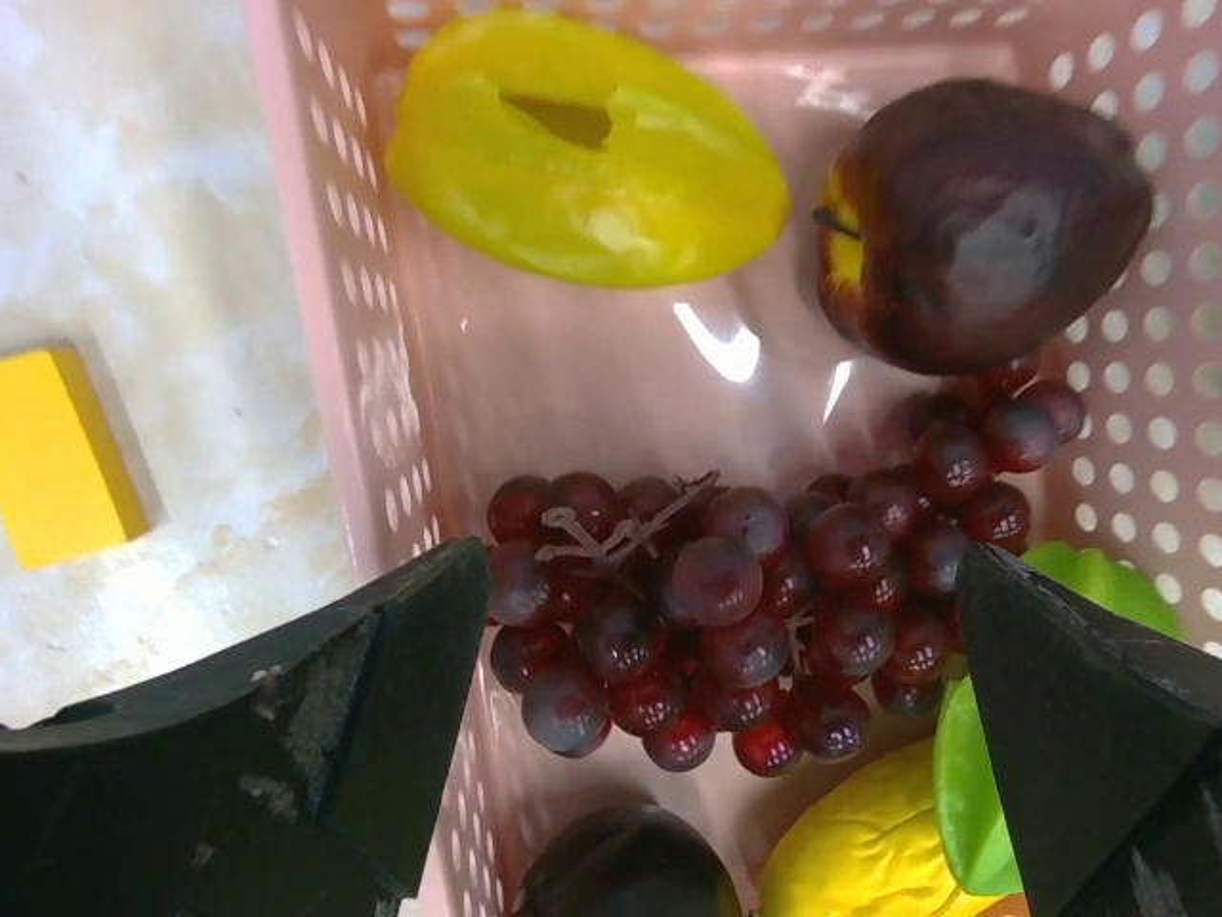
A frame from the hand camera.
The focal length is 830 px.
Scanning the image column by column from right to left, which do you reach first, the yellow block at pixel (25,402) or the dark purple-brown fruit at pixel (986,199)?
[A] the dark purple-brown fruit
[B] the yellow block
A
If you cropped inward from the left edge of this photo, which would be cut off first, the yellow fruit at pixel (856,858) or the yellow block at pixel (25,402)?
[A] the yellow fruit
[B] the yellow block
B
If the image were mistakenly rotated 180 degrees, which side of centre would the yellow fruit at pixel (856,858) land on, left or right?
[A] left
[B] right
A
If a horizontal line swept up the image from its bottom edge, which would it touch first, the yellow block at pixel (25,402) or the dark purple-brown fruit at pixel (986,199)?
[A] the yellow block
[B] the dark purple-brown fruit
A
